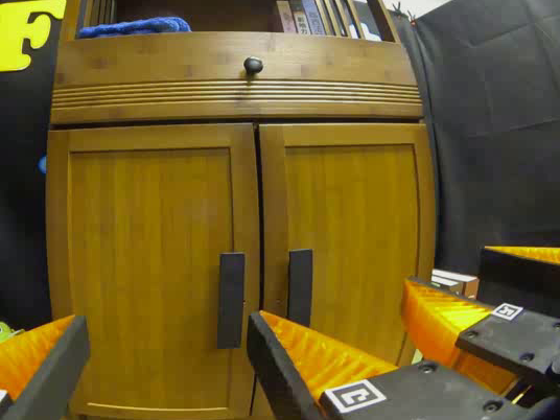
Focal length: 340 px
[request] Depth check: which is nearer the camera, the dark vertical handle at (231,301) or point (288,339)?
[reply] point (288,339)
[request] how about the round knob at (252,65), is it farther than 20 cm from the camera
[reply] yep
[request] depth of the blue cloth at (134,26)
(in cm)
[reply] 42.6 cm
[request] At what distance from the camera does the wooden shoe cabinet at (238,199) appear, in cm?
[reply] 43.7 cm
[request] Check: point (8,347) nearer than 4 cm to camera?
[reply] nope
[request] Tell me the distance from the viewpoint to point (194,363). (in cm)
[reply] 43.5 cm
